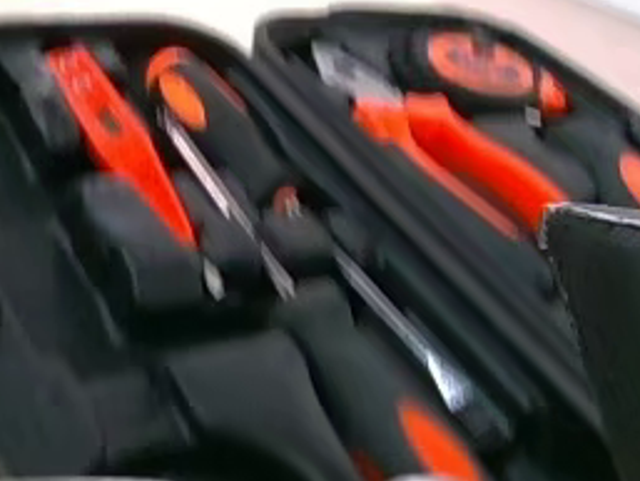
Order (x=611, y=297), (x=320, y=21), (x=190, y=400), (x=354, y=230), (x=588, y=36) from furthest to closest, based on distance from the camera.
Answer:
(x=588, y=36)
(x=320, y=21)
(x=354, y=230)
(x=190, y=400)
(x=611, y=297)

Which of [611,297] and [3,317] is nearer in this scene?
[611,297]

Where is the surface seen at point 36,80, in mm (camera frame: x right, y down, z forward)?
(-95, -53, 318)

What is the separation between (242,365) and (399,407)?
3.8 centimetres

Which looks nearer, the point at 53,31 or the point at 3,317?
the point at 3,317

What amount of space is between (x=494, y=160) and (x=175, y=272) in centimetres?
13.0

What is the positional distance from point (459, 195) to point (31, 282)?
143mm

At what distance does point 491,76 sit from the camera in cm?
40.2

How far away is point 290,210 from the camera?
0.986 ft

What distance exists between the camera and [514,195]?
33.3cm

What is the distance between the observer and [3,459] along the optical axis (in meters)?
0.195

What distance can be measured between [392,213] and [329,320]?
0.056m

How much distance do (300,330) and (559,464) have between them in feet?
0.229

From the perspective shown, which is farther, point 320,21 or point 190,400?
point 320,21

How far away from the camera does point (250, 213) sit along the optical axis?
0.299m

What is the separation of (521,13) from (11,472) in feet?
1.505

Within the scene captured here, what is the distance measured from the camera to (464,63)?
0.409 meters

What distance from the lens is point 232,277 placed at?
0.891ft

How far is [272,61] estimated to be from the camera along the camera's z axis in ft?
1.223

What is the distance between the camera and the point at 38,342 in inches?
9.31

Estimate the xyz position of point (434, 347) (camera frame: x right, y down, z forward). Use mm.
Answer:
(29, 28, 270)

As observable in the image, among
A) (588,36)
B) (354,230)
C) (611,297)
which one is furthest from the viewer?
(588,36)

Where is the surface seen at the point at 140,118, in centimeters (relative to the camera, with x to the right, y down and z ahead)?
(-6.1, -4.2, 32.9)
